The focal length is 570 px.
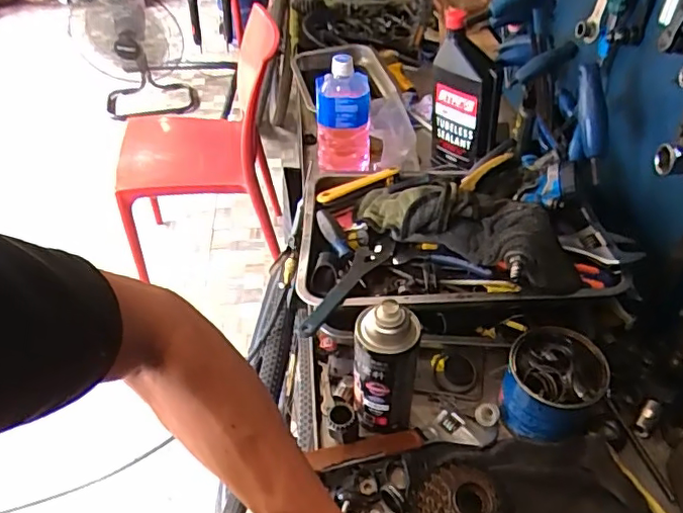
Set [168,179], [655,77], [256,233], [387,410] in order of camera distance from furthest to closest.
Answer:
[256,233] → [168,179] → [655,77] → [387,410]

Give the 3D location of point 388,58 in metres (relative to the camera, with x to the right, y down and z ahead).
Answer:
(0.107, -0.440, 1.294)

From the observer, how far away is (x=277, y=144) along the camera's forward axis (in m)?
2.628

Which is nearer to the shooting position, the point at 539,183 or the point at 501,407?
the point at 501,407

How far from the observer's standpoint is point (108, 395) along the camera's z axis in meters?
1.182

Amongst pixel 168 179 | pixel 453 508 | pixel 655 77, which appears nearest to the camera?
pixel 453 508

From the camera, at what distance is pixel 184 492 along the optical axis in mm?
1461

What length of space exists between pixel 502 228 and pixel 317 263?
0.226m

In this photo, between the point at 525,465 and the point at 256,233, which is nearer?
the point at 525,465

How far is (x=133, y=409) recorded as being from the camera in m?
1.204

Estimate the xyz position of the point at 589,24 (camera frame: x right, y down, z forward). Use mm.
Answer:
(341, -316, 789)

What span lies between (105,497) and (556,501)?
1232 mm

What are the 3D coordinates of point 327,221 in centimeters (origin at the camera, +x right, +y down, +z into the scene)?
(-1.8, -4.7, 77.5)

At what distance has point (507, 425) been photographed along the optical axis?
0.643 metres

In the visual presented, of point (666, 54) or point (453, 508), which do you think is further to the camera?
point (666, 54)

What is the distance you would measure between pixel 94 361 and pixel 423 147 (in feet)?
2.862

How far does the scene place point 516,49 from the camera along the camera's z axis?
870 mm

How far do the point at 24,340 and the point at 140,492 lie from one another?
132.4 centimetres

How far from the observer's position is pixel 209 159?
67.65 inches

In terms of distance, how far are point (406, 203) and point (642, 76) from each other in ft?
1.074

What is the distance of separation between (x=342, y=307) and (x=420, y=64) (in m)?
0.836

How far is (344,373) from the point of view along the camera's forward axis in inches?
27.60

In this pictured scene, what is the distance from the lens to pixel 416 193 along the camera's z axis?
684 mm
